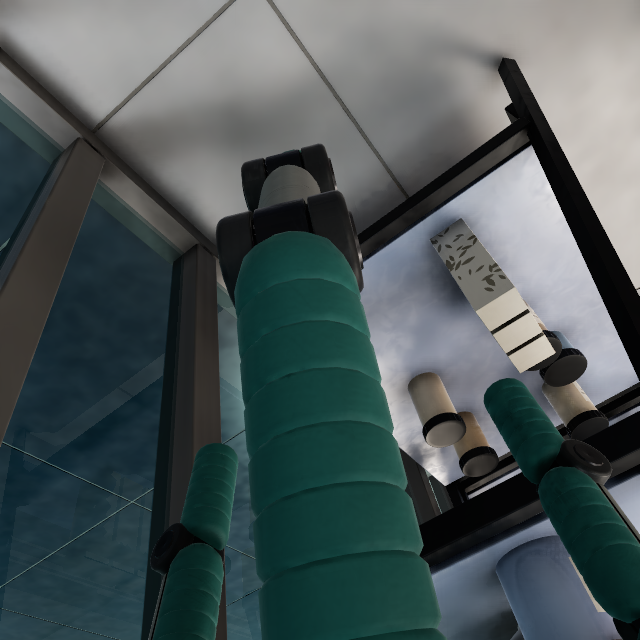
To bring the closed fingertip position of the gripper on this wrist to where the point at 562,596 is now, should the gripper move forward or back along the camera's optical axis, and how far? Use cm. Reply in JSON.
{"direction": "forward", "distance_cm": 20.4}

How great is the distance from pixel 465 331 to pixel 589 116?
398 millimetres

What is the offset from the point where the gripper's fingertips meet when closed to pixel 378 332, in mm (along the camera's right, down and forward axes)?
(81, 4, 634)

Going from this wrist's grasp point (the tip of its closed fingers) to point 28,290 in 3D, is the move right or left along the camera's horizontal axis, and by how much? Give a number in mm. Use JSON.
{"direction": "left", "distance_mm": 261}

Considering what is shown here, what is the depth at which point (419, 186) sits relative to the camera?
2.885 feet

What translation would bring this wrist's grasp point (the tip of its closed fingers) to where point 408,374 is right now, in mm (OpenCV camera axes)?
(139, 75, 704)

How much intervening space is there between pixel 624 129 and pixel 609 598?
0.949 metres

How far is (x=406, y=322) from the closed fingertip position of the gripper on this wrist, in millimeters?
643

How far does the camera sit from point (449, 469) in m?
1.076

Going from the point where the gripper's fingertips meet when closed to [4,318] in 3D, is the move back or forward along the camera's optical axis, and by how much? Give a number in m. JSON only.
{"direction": "forward", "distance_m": 0.249}

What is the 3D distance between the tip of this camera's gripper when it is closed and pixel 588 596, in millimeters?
329

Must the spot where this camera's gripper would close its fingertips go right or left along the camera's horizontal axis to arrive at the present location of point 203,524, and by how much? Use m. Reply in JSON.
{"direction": "left", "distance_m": 0.043}

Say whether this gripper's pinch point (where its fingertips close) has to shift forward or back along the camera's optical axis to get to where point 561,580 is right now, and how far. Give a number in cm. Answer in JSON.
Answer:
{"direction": "forward", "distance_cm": 21.2}

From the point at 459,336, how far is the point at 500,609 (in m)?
0.430

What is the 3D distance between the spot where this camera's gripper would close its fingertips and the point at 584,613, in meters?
0.322

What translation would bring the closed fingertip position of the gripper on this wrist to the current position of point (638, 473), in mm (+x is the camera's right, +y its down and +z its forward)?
(218, 93, 202)

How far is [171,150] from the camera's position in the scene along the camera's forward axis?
776 millimetres

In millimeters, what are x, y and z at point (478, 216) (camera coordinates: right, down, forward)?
(211, -138, 708)

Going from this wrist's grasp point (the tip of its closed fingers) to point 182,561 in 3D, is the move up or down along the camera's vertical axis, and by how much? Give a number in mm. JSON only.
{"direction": "down", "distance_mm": 53}

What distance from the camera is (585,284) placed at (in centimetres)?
81.8
